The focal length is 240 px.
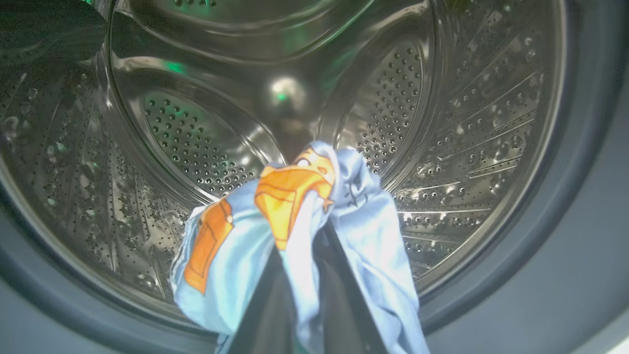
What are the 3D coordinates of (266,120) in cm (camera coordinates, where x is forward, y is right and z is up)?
(38.5, -8.3, 11.3)

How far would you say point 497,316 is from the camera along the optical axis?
0.157m

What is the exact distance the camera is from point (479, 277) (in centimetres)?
18.0

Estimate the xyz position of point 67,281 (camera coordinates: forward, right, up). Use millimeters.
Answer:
(124, -138, -50)

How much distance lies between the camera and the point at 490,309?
0.163 metres

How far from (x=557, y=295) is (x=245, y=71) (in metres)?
0.401

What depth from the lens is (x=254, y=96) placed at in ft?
1.203

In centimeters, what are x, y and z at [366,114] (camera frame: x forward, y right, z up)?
(39.2, 8.0, 12.4)

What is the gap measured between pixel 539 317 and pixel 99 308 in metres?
0.263

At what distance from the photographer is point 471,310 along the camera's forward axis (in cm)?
17.1

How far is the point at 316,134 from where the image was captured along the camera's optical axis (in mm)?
396

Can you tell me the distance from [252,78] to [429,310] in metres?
0.363

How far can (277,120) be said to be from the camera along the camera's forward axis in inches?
15.15

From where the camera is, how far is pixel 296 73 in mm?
356

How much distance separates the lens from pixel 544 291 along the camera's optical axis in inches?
5.42

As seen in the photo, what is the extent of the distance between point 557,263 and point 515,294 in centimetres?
3.3

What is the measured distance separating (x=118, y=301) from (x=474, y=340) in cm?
23.9
